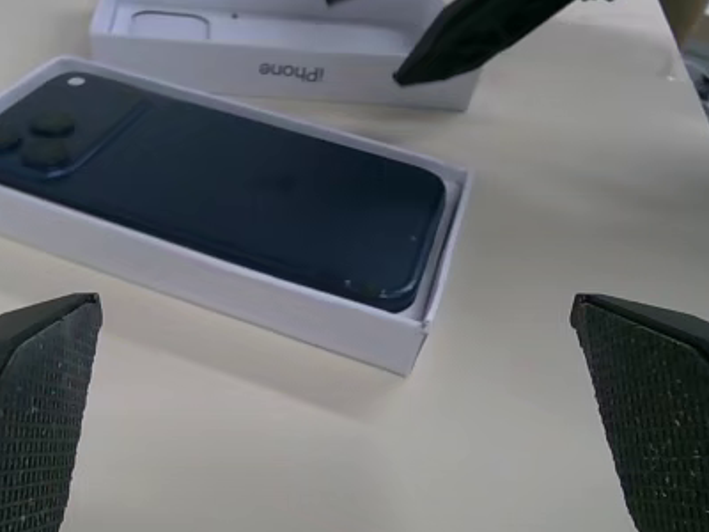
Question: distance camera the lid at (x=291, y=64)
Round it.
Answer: 0.30 meters

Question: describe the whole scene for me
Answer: A dark phone lies in an open white box on a pale tabletop, with another white box part marked iPhone behind it. Black textured gripper fingers show at the left and right edges, and a dark pointed object reaches in from the top.

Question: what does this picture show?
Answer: A gripper's view of a dark phone sitting in an open white box on a light table, with a second white box piece behind it.

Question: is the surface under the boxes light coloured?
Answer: Yes, it's a pale off-white surface.

